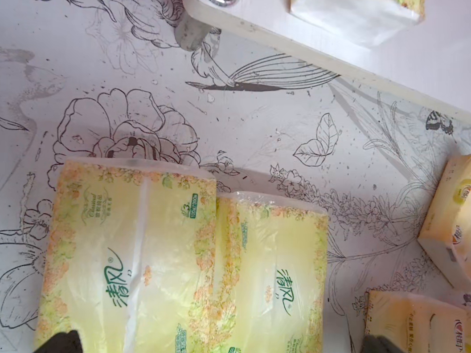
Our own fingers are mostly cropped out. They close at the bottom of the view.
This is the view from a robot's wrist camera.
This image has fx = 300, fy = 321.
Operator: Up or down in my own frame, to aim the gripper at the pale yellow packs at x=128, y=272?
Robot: down
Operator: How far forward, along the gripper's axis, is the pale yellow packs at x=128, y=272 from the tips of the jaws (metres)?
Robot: approx. 0.070 metres
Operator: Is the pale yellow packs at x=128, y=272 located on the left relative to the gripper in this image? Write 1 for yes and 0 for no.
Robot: 1
